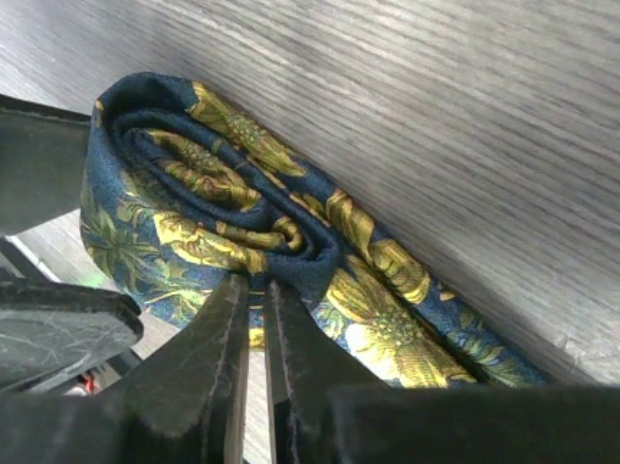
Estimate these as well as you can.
The distance between the lens and pixel x=141, y=40 is 165 mm.
The distance between the lens and pixel x=40, y=154 is 169 mm.
The distance between the lens and pixel x=223, y=390 is 83 mm.
The distance between the lens and pixel x=335, y=329 is 136 mm.
The distance between the lens and pixel x=310, y=164 is 143 mm.
